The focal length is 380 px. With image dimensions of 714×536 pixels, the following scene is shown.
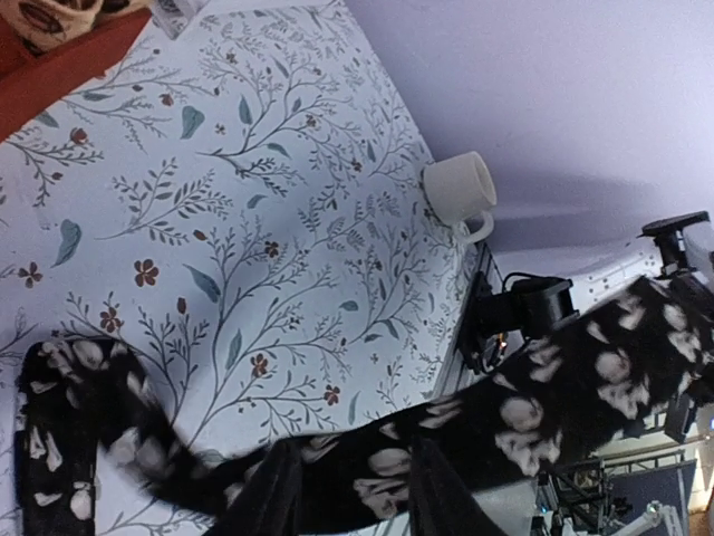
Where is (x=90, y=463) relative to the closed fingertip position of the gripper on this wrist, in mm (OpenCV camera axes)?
(-123, 42, 38)

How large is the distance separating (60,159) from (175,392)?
0.487ft

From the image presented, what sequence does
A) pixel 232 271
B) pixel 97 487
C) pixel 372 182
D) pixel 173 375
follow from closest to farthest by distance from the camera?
pixel 97 487 < pixel 173 375 < pixel 232 271 < pixel 372 182

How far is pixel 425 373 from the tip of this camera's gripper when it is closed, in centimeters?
33.6

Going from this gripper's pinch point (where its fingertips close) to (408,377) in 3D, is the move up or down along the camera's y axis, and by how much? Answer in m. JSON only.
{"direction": "down", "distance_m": 0.068}

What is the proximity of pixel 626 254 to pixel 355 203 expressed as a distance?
0.44 metres

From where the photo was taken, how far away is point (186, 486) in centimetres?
16.7

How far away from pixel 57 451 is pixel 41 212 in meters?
0.12

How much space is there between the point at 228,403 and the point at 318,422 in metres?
0.08

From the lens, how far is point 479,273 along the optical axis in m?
0.64

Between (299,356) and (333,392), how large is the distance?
44 mm

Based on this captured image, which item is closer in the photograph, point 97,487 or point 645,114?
point 97,487

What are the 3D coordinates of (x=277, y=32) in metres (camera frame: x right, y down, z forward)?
(-0.086, -0.258, 0.370)

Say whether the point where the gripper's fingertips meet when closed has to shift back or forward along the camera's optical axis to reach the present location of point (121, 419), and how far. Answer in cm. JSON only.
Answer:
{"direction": "forward", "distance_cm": 5.3}

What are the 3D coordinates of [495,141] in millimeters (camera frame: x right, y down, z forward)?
(261, -223, 643)

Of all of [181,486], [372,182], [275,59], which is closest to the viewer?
[181,486]

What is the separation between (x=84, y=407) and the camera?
0.13 metres

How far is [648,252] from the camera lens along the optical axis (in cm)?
46.7

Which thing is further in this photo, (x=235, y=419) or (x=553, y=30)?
(x=553, y=30)

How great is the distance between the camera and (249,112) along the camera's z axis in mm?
302

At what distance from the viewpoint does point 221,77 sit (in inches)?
11.22

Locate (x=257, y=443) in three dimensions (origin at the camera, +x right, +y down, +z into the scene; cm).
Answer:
(-6.2, 11.6, 22.1)

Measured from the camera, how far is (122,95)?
0.21m

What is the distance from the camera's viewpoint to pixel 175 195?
0.23 meters

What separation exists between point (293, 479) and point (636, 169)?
74.3 centimetres

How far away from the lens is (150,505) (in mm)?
153

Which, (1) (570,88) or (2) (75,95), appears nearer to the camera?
(2) (75,95)
